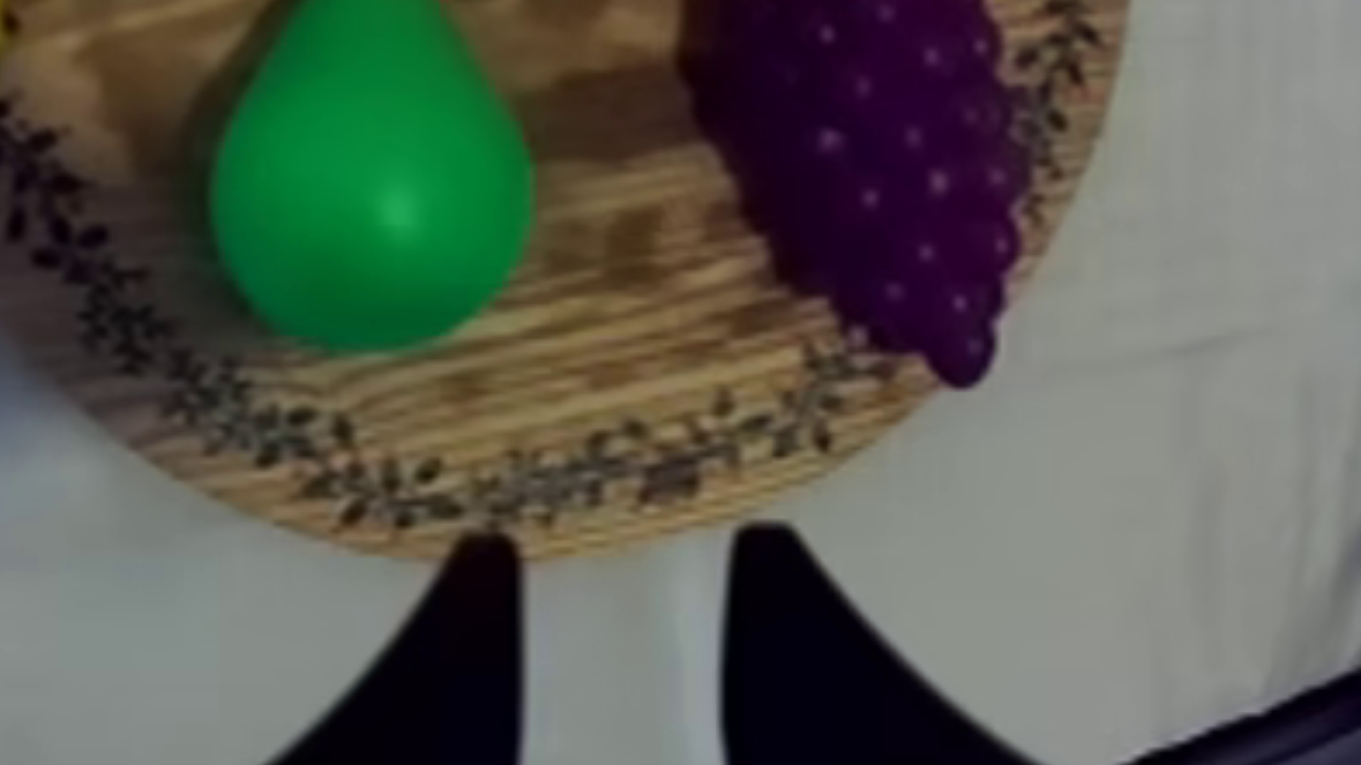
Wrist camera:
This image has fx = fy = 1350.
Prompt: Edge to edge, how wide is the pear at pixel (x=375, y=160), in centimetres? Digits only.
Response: 6.7

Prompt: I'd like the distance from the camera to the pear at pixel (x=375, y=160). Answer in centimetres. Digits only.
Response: 26.9

